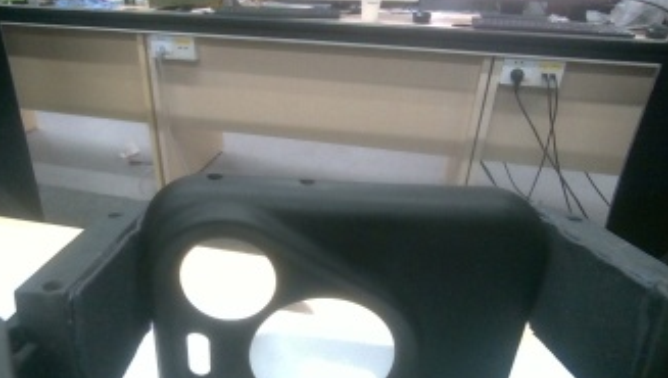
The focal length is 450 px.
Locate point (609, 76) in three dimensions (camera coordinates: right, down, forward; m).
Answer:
(0.802, -0.329, 1.366)

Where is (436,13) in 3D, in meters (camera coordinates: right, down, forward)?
(0.372, -0.647, 1.673)

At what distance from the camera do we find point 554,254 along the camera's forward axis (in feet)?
0.276

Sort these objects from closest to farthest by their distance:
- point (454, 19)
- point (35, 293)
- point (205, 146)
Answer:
point (35, 293) < point (454, 19) < point (205, 146)

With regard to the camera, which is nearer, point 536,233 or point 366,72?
point 536,233

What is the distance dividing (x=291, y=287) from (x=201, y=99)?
1.660 m

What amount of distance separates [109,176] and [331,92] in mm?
1154

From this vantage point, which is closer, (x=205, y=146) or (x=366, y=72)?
(x=366, y=72)

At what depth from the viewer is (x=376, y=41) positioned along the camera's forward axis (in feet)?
3.785

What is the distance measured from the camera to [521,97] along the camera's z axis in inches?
56.60

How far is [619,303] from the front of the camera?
7.1 centimetres

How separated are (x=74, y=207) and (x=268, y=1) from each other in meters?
1.150

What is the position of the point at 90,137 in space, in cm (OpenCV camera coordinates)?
(-135.5, -28.5, 236.3)

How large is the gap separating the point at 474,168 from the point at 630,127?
0.457 m

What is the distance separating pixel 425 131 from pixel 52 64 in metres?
1.428

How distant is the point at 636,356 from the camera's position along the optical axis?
2.69 inches

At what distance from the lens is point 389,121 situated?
157.0cm

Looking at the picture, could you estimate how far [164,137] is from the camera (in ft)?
5.597

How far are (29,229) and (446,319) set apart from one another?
541mm

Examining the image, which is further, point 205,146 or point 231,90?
point 205,146

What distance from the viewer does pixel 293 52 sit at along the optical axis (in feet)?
4.926

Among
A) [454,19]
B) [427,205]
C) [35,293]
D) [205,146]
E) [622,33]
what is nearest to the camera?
[35,293]

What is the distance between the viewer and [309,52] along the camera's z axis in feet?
4.899
